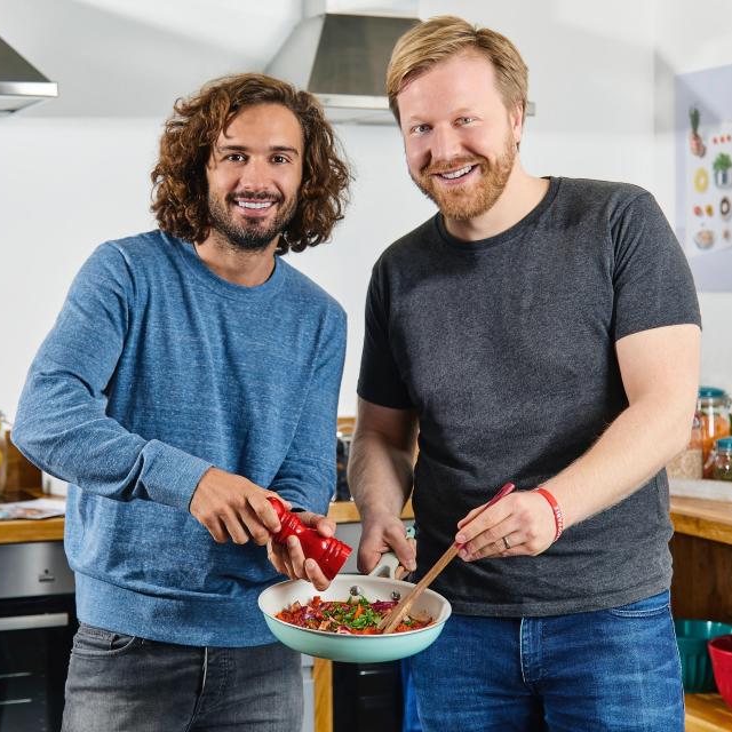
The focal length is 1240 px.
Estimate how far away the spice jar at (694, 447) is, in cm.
308.4
